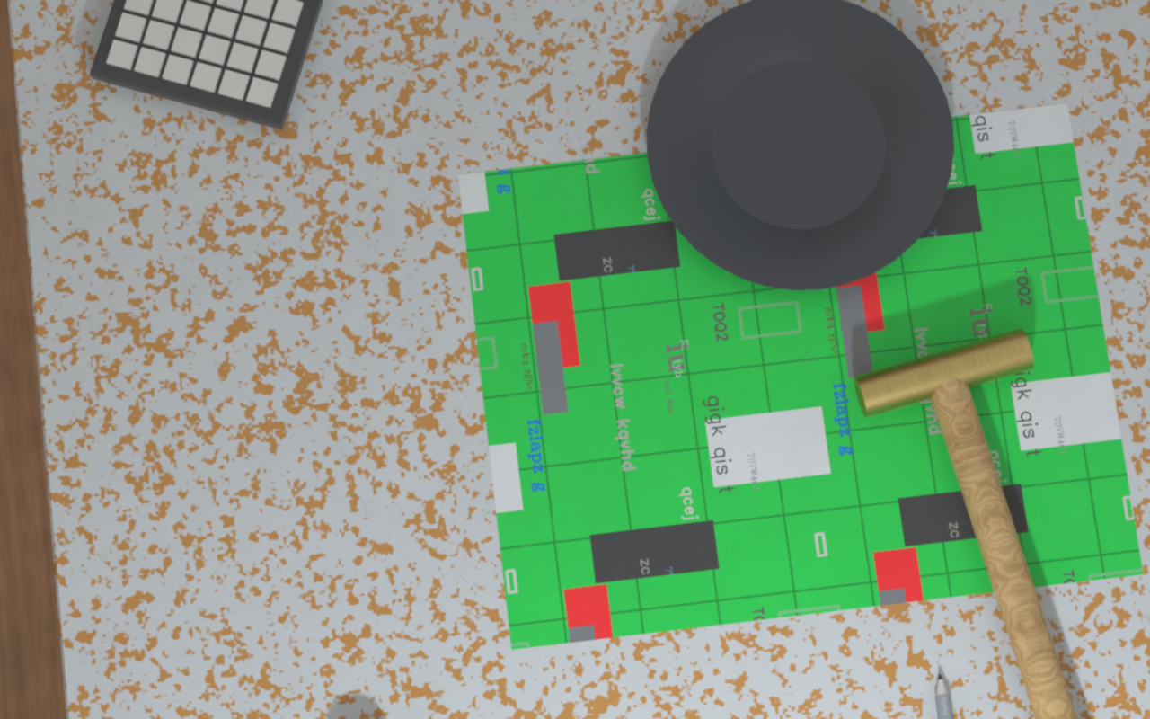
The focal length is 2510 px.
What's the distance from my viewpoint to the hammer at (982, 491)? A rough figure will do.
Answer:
1.6 meters
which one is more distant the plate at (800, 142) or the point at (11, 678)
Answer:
the point at (11, 678)
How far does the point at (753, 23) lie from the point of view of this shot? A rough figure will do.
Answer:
1.6 meters
